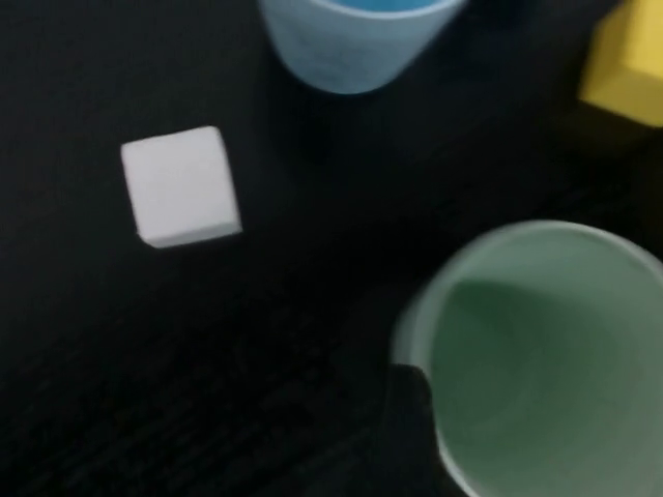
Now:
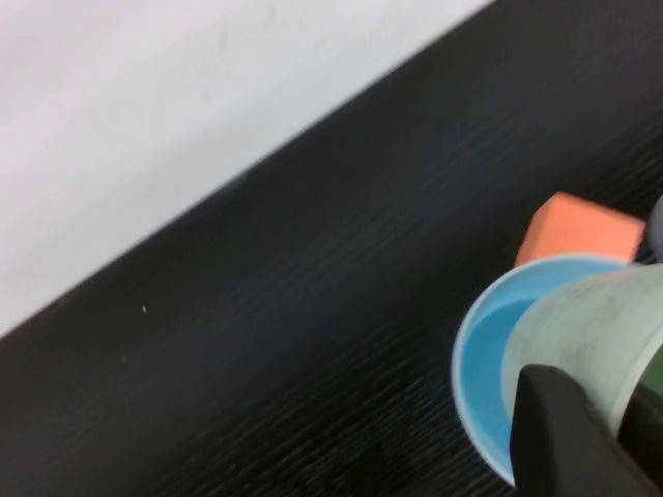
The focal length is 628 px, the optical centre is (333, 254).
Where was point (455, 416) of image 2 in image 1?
on the gripper
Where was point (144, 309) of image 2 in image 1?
out of view
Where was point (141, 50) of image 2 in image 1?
out of view
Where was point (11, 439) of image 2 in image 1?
out of view
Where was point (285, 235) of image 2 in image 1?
out of view
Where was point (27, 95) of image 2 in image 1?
out of view
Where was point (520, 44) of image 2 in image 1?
out of view
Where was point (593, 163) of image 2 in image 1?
out of view
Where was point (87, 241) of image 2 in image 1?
out of view
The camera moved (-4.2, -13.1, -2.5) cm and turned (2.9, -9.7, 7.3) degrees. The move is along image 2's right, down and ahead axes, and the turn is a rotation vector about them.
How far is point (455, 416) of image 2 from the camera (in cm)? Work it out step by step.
Same point in image 1: it moves with the camera, so can't triangulate
Depth ≈ 9.2 cm
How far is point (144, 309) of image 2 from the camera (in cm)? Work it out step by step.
Same point in image 1: out of view, so can't triangulate
Depth ≈ 32.8 cm
